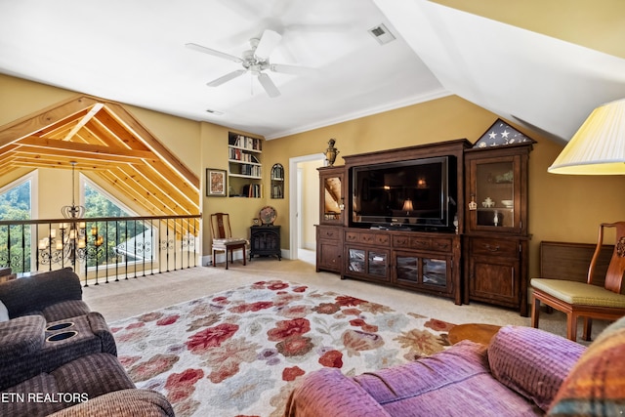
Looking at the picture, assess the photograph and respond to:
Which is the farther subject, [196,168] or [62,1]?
[196,168]

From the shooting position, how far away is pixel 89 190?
7309 millimetres

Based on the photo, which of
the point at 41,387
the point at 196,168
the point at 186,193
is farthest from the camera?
the point at 186,193

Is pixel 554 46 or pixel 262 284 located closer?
pixel 554 46

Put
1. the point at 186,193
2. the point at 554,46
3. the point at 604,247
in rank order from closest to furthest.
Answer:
1. the point at 554,46
2. the point at 604,247
3. the point at 186,193

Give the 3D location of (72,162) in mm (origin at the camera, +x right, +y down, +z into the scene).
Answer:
(-4891, -936, 5469)

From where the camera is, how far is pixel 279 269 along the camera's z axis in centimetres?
458

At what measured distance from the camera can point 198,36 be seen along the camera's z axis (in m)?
2.45

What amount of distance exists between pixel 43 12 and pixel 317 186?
4.58m

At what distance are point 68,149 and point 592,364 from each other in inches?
222

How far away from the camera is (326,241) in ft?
14.0

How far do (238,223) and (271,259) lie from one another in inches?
39.3

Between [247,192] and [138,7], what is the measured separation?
12.5 feet

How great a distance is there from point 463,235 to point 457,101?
5.73ft

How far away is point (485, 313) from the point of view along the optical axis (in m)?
2.71

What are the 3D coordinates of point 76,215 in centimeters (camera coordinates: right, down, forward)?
(-573, 17, 651)

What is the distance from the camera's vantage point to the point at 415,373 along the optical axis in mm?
963

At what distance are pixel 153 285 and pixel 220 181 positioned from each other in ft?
7.21

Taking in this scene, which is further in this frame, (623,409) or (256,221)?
(256,221)

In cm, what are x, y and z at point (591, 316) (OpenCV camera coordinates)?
(193, 75, 186)

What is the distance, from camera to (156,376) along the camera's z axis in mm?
1687

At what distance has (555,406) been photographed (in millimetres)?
356

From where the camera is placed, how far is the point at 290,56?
109 inches
